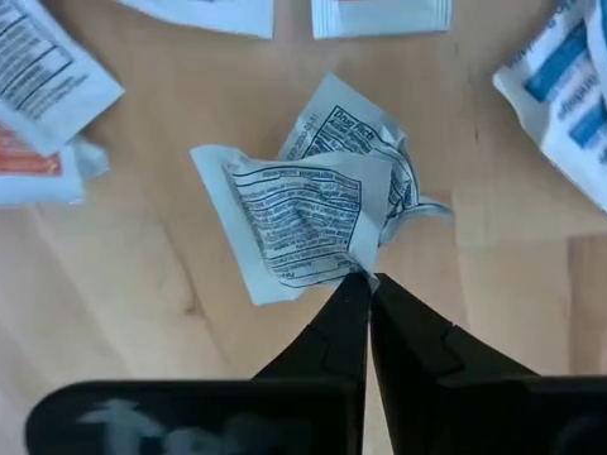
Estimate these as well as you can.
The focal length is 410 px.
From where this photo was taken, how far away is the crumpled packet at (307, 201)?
Approximately 11.4 centimetres.
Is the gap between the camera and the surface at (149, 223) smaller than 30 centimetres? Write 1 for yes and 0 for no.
1
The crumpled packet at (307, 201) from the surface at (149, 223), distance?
I get 5.5 centimetres.
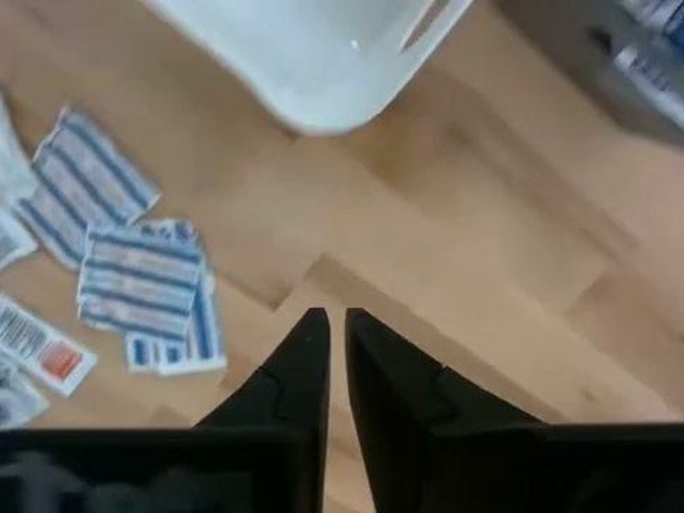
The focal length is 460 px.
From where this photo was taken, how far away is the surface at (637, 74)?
Approximately 20.4 centimetres.
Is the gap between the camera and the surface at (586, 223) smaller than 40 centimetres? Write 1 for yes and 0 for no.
1
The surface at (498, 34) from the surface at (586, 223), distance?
I get 10.5 centimetres.
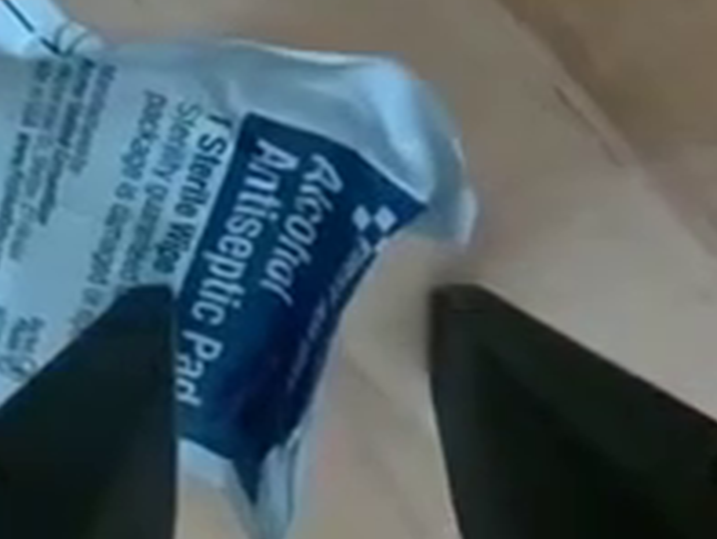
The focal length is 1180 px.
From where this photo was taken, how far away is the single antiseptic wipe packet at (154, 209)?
Approximately 10.3 centimetres.
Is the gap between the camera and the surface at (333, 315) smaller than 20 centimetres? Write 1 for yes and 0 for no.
1
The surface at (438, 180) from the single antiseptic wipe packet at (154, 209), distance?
I get 2.4 centimetres.
